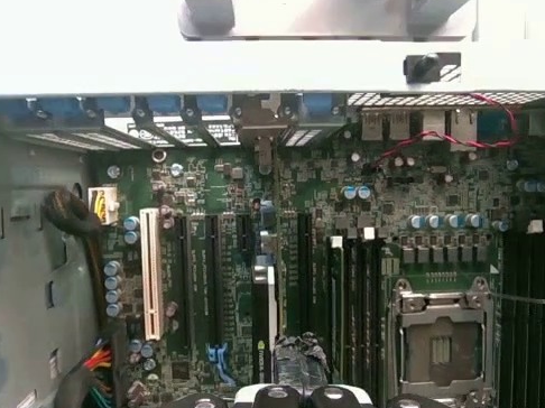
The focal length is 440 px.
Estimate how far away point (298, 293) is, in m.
0.302
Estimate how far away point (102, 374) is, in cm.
27.6
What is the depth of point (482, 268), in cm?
30.8
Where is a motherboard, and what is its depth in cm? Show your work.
Position in the image: (352, 246)
Edges: (104, 259), (508, 265)
Size in pixels = √((508 − 104)² + (265 − 259)²) = 404 px
Real size ≈ 27.9 cm
Depth = focal length × real size ÷ size in pixels = 440 × 27.9 ÷ 404 = 30.4 cm
